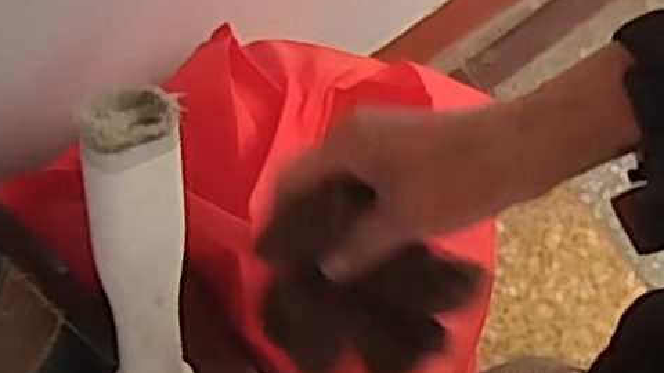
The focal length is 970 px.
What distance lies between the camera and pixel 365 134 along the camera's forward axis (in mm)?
418

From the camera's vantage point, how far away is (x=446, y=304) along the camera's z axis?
18.52 inches

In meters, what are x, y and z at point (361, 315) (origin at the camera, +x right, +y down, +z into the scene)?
(0.014, 0.060, 0.455)

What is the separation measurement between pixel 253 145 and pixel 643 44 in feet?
0.902

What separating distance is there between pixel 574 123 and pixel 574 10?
3.612 ft

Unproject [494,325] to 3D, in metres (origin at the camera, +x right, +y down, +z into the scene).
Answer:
(0.222, 0.190, 1.338)

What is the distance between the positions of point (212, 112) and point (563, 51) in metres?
0.921

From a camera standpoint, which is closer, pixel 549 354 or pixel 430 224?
pixel 430 224

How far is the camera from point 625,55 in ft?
1.276

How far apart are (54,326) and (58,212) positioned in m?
0.104

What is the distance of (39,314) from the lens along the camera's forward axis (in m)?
0.521

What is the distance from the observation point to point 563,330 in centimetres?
133.8

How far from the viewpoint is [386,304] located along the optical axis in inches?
17.87

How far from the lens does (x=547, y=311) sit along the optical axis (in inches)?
52.87

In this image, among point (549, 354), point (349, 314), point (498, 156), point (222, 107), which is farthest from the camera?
point (549, 354)

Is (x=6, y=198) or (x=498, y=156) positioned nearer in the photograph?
(x=498, y=156)

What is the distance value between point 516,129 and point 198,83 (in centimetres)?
26.4

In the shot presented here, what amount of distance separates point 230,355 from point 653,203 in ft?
1.122

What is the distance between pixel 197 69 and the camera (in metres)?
0.610

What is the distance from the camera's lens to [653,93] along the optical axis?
387 mm

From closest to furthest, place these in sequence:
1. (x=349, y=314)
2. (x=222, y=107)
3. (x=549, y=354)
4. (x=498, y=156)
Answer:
(x=498, y=156)
(x=349, y=314)
(x=222, y=107)
(x=549, y=354)

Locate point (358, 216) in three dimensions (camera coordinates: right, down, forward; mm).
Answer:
(12, 14, 447)
